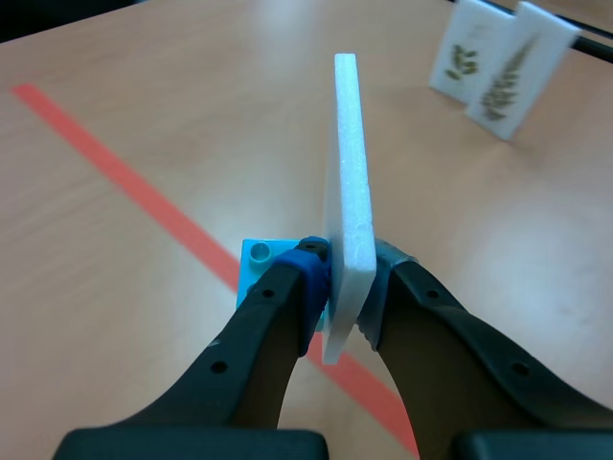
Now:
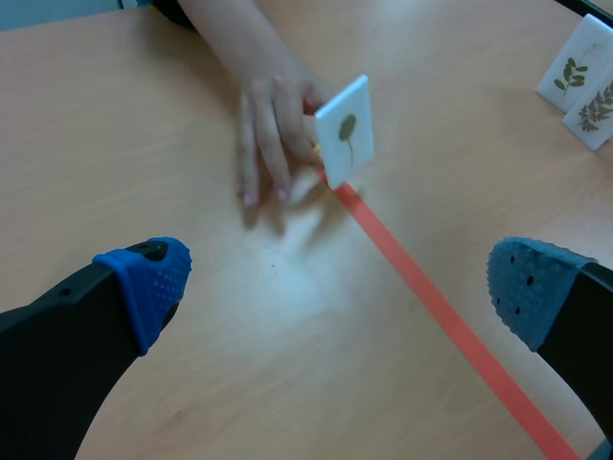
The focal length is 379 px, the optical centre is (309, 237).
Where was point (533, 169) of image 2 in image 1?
[449, 177]
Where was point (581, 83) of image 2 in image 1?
[475, 70]
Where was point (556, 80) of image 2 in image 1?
[447, 71]
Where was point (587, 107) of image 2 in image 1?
[487, 95]
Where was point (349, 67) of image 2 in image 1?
[209, 99]
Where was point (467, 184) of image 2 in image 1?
[380, 216]
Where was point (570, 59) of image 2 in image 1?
[456, 46]
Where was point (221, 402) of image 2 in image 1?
out of view
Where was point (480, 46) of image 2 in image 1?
[358, 48]
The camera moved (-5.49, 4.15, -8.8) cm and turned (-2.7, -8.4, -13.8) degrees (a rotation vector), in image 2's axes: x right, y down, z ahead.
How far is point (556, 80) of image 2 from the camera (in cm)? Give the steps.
In image 1: (447, 71)
Lens distortion: small
With the camera's turn undone = (447, 71) rotated by (2.7, 8.4, 13.8) degrees = (560, 84)
Shift in x = 560 − 556 = 4 px, too small to triangulate
Depth by eye ≈ 45.6 cm
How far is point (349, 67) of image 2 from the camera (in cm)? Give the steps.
In image 1: (209, 99)
Lens distortion: small
With the camera's turn undone = (209, 99) rotated by (2.7, 8.4, 13.8) degrees = (302, 68)
Shift in x = 302 − 349 = -47 px
Pixels from centre = 302 − 309 = -7 px
Depth = (focal length × move right − pixels from centre × move ahead) ÷ shift = (379 × (-5.49) − (-7) × (-8.8)) ÷ (-47) = (-2080.71 − 61.6) ÷ (-47) = -2142.31 ÷ (-47) = 45.6 cm
